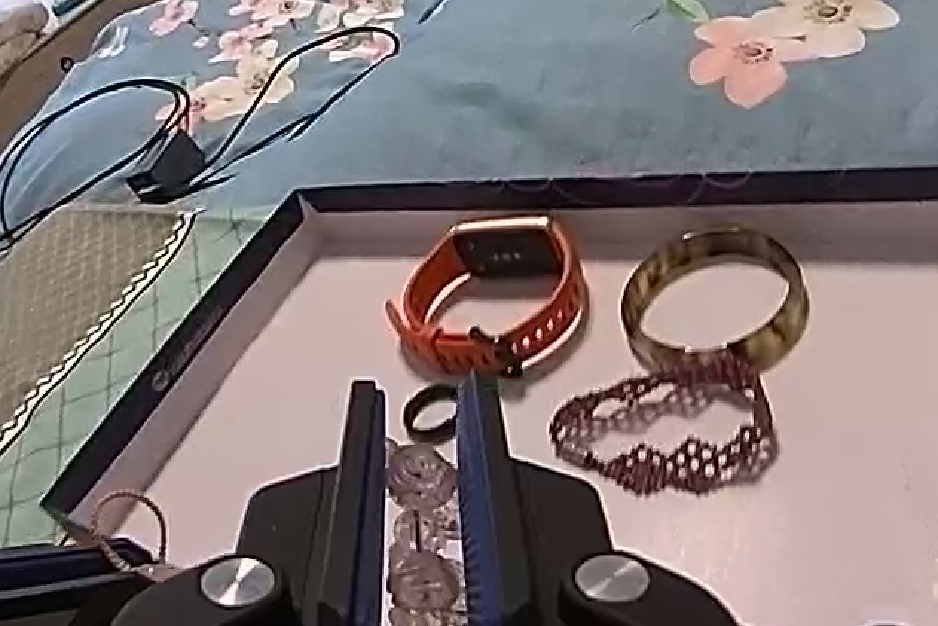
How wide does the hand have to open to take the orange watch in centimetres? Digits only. 7.0
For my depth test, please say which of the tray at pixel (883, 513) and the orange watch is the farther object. orange watch
